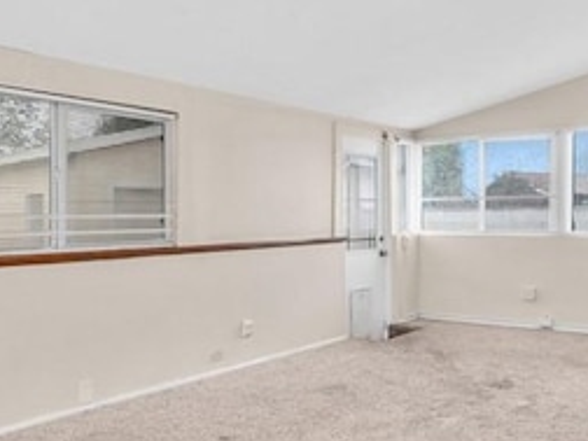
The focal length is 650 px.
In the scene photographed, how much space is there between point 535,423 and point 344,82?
2733 mm

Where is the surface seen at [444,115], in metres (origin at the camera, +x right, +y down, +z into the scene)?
(1.52, -1.05, 6.28)

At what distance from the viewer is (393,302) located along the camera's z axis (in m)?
6.34

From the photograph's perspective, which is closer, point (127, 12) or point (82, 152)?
point (127, 12)

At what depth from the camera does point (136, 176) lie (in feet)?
13.9

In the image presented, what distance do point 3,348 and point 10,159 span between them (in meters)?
0.99

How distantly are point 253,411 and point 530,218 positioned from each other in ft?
12.3

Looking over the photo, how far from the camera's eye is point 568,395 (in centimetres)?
371

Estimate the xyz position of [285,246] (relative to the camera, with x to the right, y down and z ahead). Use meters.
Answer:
(-0.04, 0.20, 5.04)

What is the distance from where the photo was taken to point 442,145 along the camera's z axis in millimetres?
6704

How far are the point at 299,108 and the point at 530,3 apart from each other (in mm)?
1984

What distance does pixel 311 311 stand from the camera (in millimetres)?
5307

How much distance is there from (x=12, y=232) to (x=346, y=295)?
9.55 ft

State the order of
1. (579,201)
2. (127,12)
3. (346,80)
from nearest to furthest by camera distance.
(127,12), (346,80), (579,201)

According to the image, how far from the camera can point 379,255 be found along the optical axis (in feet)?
20.1

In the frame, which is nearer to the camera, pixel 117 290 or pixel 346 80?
pixel 117 290

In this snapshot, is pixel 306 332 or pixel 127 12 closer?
pixel 127 12

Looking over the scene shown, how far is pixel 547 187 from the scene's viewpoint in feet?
19.8

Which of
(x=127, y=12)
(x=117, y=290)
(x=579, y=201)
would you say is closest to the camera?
(x=127, y=12)

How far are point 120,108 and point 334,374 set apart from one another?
2203mm

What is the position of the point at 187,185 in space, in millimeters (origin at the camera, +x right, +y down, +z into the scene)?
(-673, -233, 4373)

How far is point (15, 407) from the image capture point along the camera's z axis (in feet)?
11.4

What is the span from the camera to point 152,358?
410 centimetres
